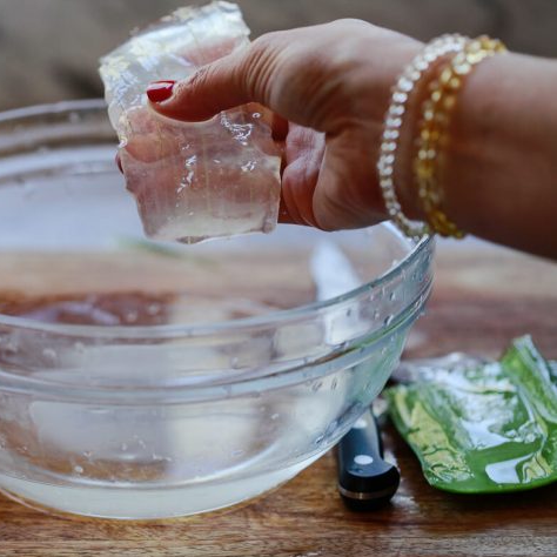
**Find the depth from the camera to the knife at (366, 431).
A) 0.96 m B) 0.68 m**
B

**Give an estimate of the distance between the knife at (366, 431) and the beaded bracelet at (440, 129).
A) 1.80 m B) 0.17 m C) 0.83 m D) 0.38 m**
B

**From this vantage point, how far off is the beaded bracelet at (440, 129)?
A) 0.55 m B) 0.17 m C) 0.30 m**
A

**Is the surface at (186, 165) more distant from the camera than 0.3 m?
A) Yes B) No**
A

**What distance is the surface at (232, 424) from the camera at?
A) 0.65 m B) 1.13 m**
A

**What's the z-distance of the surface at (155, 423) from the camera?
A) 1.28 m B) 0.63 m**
B

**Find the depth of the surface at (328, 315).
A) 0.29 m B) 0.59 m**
B

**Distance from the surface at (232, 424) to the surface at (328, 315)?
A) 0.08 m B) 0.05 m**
A

